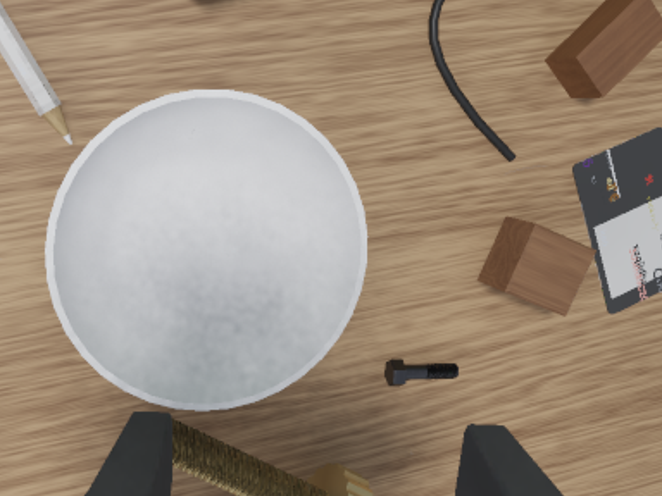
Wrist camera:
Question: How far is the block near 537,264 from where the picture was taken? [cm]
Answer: Depth: 37.0 cm.

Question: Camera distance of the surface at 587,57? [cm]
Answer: Looks like 36.4 cm.

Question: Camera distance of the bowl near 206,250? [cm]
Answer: I'd estimate 34.1 cm.

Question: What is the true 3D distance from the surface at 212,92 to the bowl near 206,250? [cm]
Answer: Straight line: 7.7 cm.

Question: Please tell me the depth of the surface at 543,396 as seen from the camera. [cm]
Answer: 42.0 cm or so.

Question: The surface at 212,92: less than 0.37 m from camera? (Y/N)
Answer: Y

